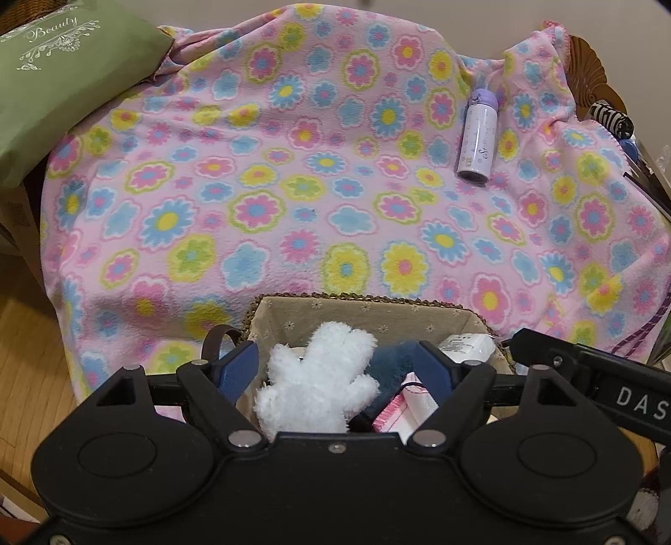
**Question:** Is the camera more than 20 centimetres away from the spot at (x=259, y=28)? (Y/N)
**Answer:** Y.

